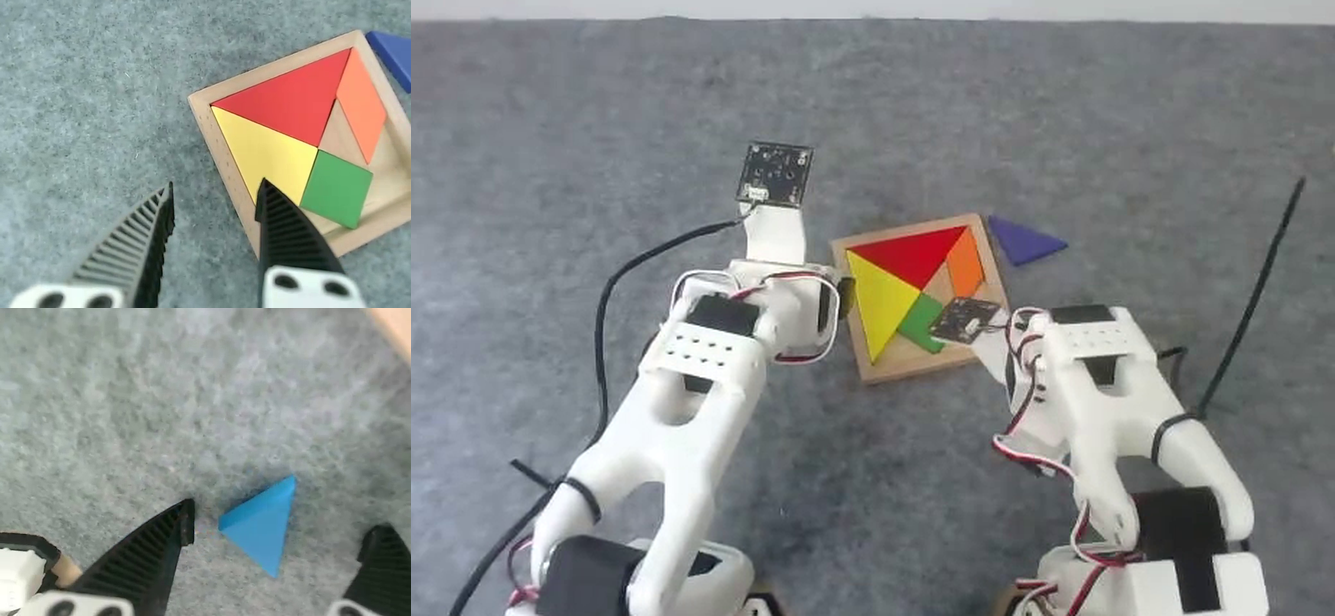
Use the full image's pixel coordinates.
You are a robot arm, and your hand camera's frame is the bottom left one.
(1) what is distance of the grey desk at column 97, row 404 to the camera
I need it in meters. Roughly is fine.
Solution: 0.11
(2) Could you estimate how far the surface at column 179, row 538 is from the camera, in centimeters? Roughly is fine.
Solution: 11
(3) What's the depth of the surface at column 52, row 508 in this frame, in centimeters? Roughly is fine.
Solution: 14
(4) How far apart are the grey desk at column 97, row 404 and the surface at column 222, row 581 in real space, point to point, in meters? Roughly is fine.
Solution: 0.10
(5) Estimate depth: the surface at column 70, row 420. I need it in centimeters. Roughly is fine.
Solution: 11
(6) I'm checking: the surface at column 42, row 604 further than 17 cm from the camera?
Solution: nope
